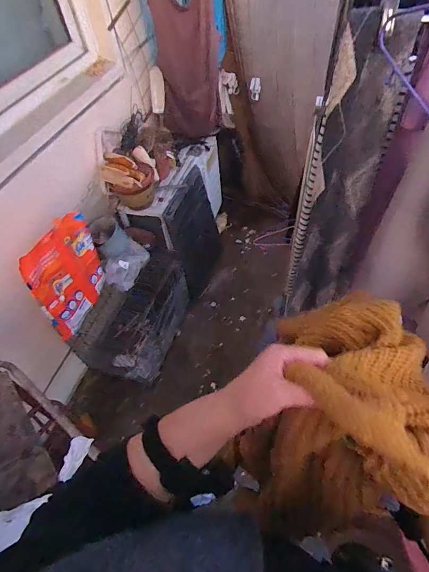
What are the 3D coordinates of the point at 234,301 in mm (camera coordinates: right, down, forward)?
(108, 85, 1842)

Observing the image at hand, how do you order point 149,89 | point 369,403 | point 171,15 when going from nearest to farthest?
point 369,403
point 171,15
point 149,89

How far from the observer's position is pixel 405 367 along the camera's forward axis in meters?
0.35

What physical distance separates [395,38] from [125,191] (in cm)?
104.5

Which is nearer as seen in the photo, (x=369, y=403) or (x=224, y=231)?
(x=369, y=403)

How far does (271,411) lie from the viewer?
1.065ft

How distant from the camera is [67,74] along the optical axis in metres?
1.31

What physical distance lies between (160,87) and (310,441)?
173.0cm

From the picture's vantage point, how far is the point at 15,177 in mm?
1124

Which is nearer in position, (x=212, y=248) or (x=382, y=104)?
(x=382, y=104)

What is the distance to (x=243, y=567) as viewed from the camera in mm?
257

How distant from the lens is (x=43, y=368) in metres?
1.43

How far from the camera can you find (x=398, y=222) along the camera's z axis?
61.7 centimetres

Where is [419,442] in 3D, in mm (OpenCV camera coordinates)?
(176, 134, 292)

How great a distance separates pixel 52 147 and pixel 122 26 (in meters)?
0.64

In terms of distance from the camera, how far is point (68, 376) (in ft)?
5.14

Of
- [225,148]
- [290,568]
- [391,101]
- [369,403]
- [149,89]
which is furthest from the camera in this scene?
[225,148]

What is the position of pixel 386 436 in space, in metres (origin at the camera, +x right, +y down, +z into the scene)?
(0.135, 0.118, 0.267)

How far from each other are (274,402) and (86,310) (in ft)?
3.82

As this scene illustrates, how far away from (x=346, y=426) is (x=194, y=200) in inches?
57.84

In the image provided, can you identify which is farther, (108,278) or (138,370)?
(138,370)

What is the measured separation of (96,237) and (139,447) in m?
1.14

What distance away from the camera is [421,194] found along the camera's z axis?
55.4 cm
